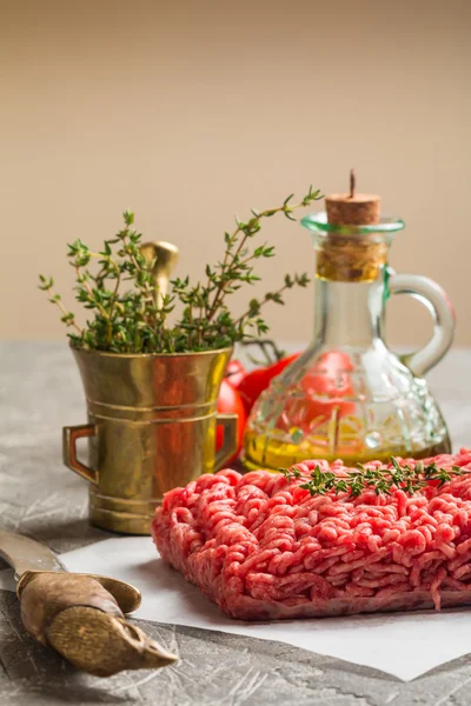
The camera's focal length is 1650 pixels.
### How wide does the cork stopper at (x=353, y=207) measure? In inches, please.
around 1.3 inches

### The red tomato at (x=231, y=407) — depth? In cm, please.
around 111.2 centimeters

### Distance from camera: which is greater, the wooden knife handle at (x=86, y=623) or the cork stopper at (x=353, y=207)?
the cork stopper

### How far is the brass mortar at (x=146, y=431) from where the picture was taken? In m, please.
around 0.927 meters

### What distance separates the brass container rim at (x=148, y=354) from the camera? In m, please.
around 0.910 meters

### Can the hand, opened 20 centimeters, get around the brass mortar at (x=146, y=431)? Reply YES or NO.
YES

